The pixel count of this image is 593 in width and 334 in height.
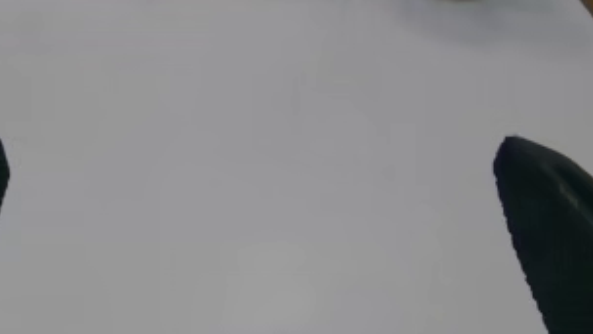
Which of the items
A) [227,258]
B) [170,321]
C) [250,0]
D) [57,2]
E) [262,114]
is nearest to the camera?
[170,321]

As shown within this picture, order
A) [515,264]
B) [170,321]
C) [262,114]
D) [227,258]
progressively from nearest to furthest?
[170,321] < [227,258] < [515,264] < [262,114]

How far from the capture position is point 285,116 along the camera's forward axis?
0.369 m

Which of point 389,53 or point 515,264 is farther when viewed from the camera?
point 389,53

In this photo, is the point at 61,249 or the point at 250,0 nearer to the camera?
the point at 61,249

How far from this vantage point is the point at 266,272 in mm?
284

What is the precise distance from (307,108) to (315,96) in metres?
0.014

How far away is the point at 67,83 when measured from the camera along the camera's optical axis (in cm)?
35.4

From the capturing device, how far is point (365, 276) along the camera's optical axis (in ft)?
0.967

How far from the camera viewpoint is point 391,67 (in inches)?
16.87

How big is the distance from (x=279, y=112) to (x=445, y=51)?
147mm

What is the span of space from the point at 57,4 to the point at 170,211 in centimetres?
20.3

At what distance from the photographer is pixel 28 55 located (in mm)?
366

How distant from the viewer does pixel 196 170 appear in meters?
0.322

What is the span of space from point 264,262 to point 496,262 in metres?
0.113

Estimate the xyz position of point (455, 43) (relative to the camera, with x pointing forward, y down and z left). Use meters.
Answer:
(0.467, -0.086, -0.109)

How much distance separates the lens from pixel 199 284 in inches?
10.72

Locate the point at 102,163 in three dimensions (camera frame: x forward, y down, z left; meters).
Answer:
(0.313, -0.002, 0.099)

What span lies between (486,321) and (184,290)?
0.133m

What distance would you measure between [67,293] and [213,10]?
0.829 feet

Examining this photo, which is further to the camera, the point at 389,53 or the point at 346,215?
the point at 389,53

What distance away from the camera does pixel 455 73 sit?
17.24 inches

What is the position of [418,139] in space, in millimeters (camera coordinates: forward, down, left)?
(376, -15, -68)
